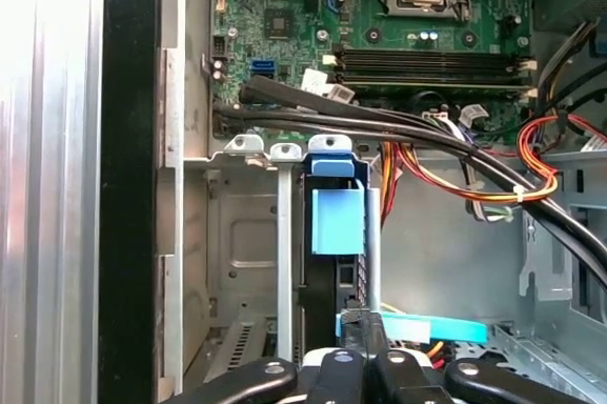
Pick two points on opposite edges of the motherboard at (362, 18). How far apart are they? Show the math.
Physical span: about 24.3 cm
Edge pixels: (213, 18), (528, 18)
Span in pixels = 528 - 213 = 315 px
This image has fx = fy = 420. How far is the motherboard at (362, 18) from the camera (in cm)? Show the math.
Depth = focal length * physical span / span in pixels = 420 * 24.3 / 315 = 32.4 cm
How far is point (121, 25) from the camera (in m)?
0.14
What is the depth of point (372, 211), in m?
0.18
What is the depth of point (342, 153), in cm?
16.7
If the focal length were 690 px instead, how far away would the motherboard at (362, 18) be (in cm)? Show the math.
Depth = focal length * physical span / span in pixels = 690 * 24.3 / 315 = 53.2 cm
